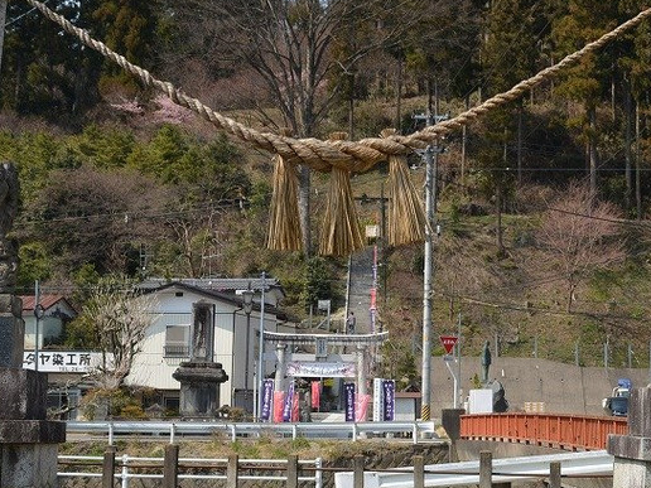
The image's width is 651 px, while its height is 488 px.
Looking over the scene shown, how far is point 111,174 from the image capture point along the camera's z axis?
42.4m

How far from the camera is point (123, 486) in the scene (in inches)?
838

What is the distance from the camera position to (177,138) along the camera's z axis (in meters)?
44.4

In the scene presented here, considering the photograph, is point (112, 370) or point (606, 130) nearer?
point (112, 370)

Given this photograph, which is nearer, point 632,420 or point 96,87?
point 632,420

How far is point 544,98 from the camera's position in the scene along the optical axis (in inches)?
1878

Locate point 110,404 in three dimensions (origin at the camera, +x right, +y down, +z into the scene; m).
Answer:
(-4.44, 3.30, 28.92)

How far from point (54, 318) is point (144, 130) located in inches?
429

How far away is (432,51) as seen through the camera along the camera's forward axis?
147ft

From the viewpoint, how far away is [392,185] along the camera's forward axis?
5883 millimetres

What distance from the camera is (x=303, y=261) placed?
140 ft

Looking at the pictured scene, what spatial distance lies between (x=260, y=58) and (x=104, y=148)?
28.9 feet

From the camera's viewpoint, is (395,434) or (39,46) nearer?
(395,434)

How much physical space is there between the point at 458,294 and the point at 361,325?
3.23m

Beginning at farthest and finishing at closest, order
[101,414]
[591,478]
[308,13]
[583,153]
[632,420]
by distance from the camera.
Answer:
1. [583,153]
2. [308,13]
3. [101,414]
4. [591,478]
5. [632,420]

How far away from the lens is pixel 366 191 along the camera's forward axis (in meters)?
45.6

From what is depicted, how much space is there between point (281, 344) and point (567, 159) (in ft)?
55.0

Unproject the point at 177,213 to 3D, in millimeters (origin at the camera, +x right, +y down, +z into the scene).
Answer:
(-4540, -941, 42430)

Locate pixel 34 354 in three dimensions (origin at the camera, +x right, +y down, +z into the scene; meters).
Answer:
(-6.43, 2.44, 30.97)

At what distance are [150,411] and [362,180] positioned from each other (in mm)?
17655

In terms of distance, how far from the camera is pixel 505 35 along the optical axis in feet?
138

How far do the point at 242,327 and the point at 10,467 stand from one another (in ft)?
83.0

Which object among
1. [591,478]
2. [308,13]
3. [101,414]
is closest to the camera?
[591,478]
